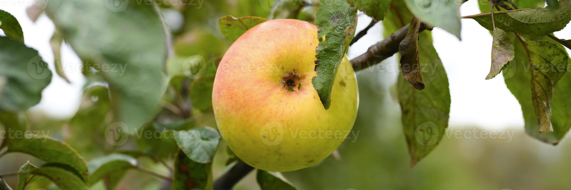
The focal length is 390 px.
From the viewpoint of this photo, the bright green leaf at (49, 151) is 24.8 centimeters away.
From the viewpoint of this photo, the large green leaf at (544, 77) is 21.2 centimeters away.
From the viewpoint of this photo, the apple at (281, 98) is 19.6 centimeters away.
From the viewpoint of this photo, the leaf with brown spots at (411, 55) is 18.1 centimeters away.
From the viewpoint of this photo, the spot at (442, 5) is 13.9 centimeters away.
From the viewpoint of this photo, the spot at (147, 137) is 34.5 centimeters away.
